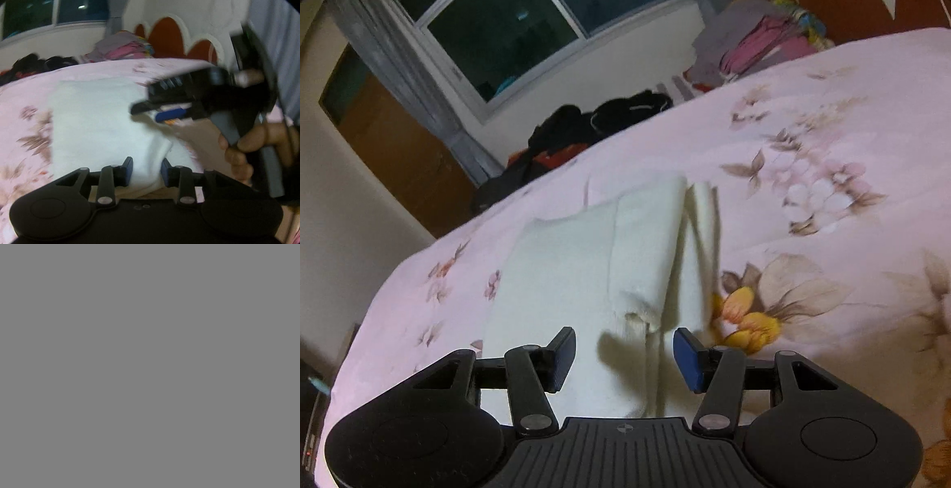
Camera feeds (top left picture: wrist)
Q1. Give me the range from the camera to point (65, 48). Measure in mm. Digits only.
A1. 1338

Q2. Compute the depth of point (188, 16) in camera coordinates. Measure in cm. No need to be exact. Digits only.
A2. 101

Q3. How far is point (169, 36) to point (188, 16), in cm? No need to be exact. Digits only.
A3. 30

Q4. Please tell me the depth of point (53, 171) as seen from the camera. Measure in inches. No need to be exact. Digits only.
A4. 6

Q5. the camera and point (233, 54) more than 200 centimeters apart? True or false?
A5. false

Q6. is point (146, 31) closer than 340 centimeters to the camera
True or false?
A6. true

